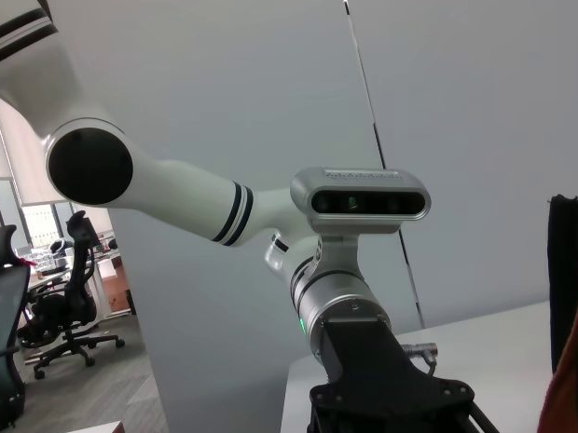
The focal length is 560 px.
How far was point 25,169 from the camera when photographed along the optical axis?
550.8 cm

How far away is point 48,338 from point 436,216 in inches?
164.90

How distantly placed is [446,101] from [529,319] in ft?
1.015

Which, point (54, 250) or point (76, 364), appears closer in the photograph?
point (76, 364)

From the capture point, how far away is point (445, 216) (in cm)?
79.6

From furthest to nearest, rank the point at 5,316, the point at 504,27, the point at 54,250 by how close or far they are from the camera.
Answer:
the point at 54,250
the point at 5,316
the point at 504,27

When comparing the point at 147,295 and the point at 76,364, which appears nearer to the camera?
the point at 147,295

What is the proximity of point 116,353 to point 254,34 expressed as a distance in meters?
3.784

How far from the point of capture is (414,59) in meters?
0.775

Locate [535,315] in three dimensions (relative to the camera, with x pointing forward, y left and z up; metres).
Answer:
(0.736, -0.320, -0.128)

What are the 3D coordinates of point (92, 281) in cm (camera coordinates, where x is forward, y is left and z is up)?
(528.1, 181.6, -60.5)

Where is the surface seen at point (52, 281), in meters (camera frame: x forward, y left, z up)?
(4.681, 1.933, -0.535)

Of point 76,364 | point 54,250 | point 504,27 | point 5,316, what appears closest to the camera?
point 504,27

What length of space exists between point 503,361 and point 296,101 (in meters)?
0.425

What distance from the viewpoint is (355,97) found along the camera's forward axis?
783mm

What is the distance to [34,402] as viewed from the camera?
3.454 meters

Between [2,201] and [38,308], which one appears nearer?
[38,308]

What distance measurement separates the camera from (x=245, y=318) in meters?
0.808

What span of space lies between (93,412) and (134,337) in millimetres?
1483

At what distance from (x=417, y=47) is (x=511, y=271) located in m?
0.339

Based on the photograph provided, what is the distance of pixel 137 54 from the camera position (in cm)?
78.8

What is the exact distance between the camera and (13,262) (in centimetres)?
258.0

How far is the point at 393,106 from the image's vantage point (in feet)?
2.569
